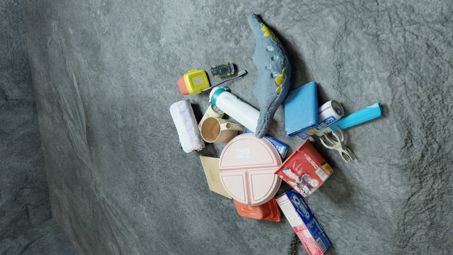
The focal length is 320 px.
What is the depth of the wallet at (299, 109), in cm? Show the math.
Opposite edges: (314, 81), (288, 137)
Actual span across the view ≈ 16.3 cm
Span in the image = √((314 − 288)² + (137 − 81)²) = 62 px
Depth = focal length × actual span ÷ span in the image = 320 × 16.3 ÷ 62 = 84.1 cm
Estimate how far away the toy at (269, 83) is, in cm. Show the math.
Opposite edges: (253, 13), (261, 138)
Actual span across the view ≈ 34.6 cm
Span in the image = √((261 − 253)² + (138 − 13)²) = 125 px
Depth = focal length × actual span ÷ span in the image = 320 × 34.6 ÷ 125 = 88.6 cm
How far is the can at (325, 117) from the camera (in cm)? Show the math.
Opposite edges: (297, 136), (343, 108)
Actual span across the view ≈ 14.2 cm
Span in the image = √((343 − 297)² + (136 − 108)²) = 54 px
Depth = focal length × actual span ÷ span in the image = 320 × 14.2 ÷ 54 = 84.1 cm
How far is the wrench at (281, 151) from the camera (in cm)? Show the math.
Opposite edges: (246, 128), (286, 186)
Actual span across the view ≈ 23.5 cm
Span in the image = √((286 − 246)² + (186 − 128)²) = 70 px
Depth = focal length × actual span ÷ span in the image = 320 × 23.5 ÷ 70 = 107.4 cm
